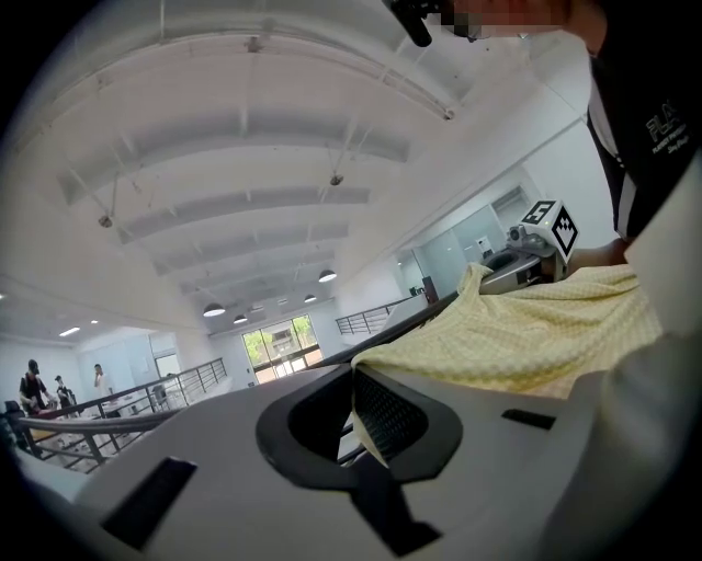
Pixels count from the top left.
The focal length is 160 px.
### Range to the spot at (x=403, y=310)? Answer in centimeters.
323.2 centimeters.

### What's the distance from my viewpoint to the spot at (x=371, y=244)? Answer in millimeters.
4764 millimeters.

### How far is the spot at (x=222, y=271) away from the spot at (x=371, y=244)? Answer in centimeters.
455.2 centimeters.

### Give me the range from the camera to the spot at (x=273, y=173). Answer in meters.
2.422 meters.

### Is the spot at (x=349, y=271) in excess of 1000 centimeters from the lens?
No.

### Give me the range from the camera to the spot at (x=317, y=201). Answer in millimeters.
3505 millimeters.

